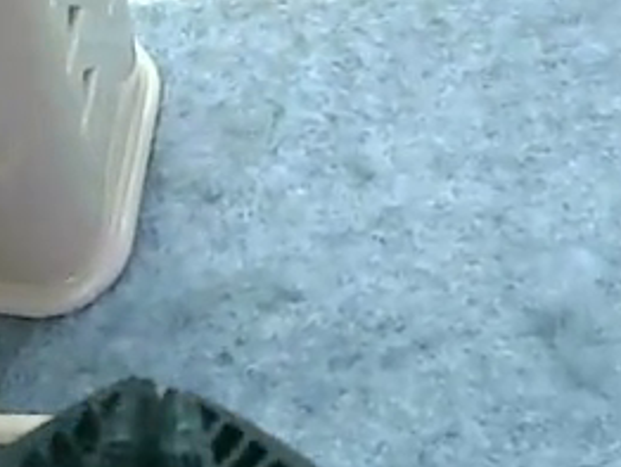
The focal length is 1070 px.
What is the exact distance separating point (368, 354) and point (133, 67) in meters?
0.077

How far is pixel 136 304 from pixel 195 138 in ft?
0.139

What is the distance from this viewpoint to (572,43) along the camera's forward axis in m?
0.251

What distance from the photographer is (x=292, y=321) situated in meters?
0.212

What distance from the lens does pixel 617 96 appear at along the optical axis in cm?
24.4

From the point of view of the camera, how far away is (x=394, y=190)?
22.9 cm

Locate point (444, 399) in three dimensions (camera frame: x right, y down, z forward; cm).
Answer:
(2.5, 3.1, 20.5)

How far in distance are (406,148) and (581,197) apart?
0.124ft

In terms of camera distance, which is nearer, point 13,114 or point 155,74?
point 13,114

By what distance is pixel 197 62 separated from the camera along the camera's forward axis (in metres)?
0.245

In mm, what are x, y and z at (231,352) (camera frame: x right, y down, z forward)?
(-16, 23, 208)

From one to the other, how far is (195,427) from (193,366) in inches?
3.34

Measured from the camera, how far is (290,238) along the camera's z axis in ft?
0.728

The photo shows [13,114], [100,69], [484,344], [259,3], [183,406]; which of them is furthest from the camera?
[259,3]

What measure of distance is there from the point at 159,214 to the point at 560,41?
10.2cm

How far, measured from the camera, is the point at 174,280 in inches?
8.49

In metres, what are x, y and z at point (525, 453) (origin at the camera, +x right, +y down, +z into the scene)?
(0.039, 0.040, 0.200)

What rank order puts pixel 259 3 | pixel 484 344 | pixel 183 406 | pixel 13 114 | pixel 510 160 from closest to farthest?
1. pixel 183 406
2. pixel 13 114
3. pixel 484 344
4. pixel 510 160
5. pixel 259 3

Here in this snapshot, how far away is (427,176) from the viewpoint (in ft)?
0.757

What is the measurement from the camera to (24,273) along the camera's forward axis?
202 millimetres

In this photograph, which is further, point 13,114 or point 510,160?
point 510,160

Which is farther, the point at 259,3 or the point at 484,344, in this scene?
the point at 259,3
